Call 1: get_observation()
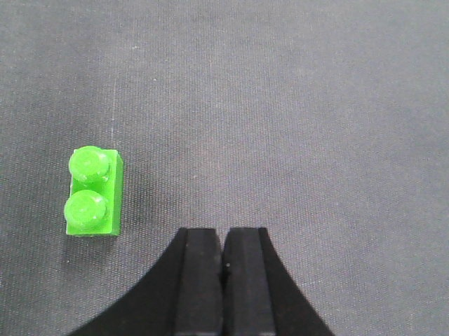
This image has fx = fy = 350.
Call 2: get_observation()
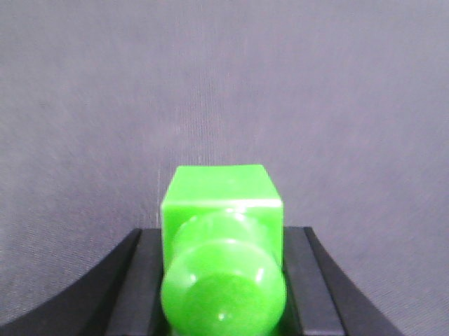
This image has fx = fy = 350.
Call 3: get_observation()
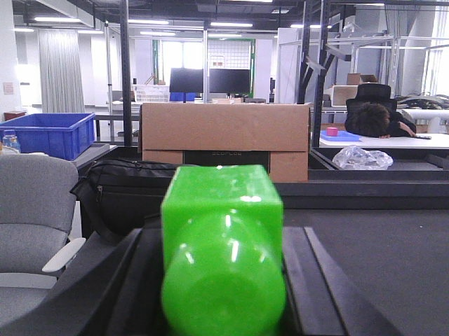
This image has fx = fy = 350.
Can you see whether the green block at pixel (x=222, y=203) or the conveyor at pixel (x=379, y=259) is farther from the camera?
the conveyor
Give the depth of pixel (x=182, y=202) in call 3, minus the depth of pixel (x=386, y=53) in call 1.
-27.5 cm
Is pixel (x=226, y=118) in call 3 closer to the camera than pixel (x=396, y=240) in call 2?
no
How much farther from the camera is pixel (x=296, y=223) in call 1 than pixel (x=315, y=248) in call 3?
20.5 cm
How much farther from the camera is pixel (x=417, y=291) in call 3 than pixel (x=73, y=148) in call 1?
29.2 cm
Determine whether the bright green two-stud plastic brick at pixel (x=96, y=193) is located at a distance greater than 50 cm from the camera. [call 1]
no
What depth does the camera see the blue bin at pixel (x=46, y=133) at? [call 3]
142.0 cm
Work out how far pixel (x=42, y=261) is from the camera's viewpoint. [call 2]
25.8 cm
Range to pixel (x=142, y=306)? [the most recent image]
8.1 cm
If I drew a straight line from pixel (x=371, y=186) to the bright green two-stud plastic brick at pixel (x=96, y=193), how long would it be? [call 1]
23.8 cm
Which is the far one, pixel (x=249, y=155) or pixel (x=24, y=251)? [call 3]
pixel (x=24, y=251)
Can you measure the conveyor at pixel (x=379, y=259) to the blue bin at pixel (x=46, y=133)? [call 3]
127.6 cm
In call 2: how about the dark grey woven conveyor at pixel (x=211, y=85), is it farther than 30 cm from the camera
yes
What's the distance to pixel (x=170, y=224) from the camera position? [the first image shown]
29.0 cm
